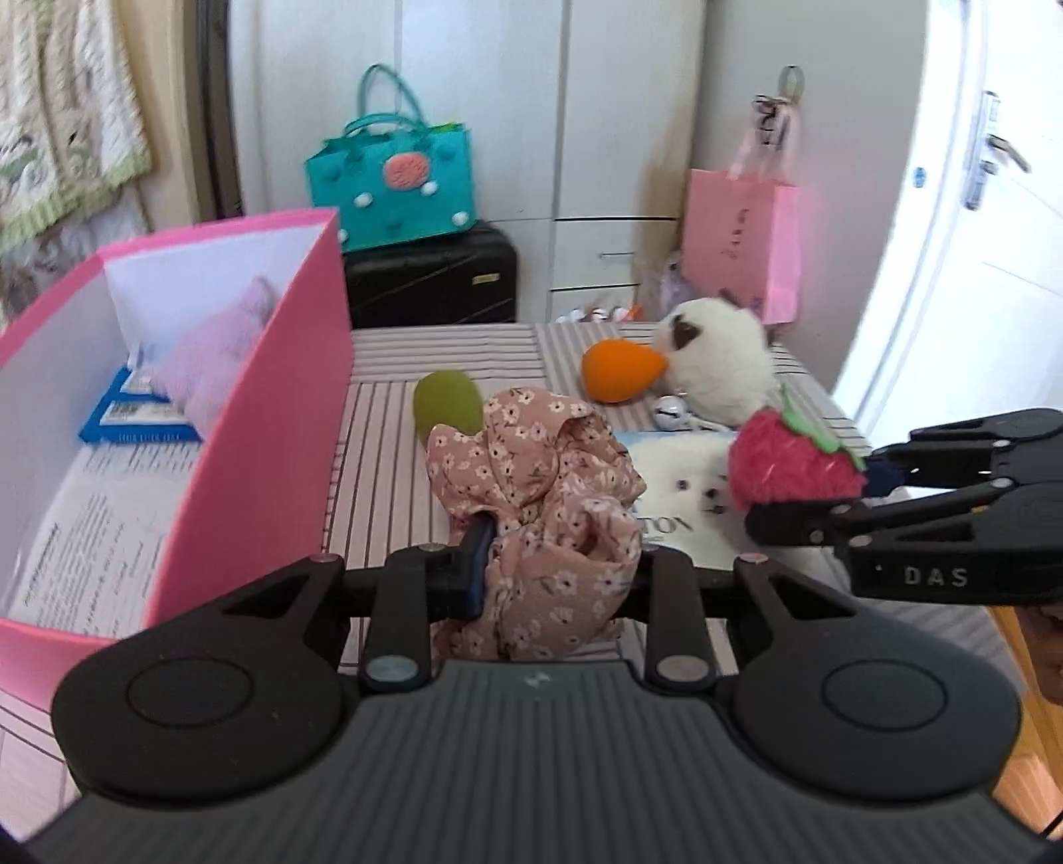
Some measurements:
1. If air were blown at the pink box located at 252,505 from the outside inward toward the photo's middle, which way would the pink box located at 252,505 be pushed, left or right?
(A) right
(B) left
A
2. Held up as a printed transparency and seen from its reverse side, which side of the orange plush located at 622,370 would the green plush located at 448,397 be on, right or left?
(A) left
(B) right
B
